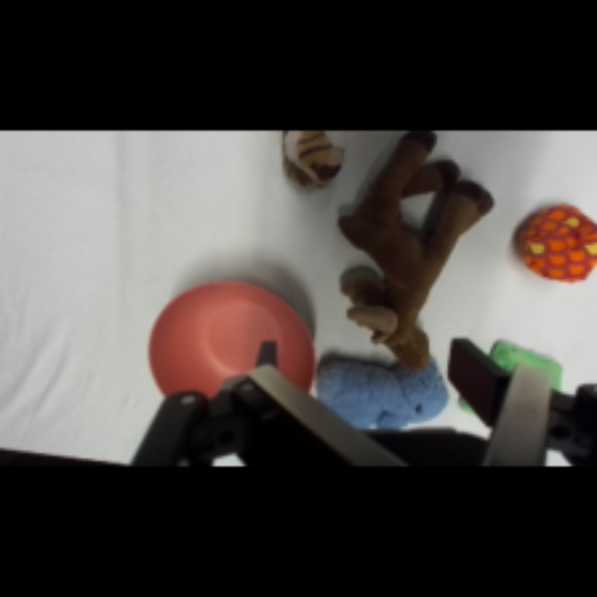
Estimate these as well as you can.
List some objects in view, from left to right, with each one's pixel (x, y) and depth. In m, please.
1. pink bowl: [206, 337], 0.379 m
2. brown striped plush toy: [313, 158], 0.276 m
3. blue plush toy: [363, 395], 0.350 m
4. brown moose plush toy: [390, 305], 0.325 m
5. orange patterned ball: [558, 243], 0.296 m

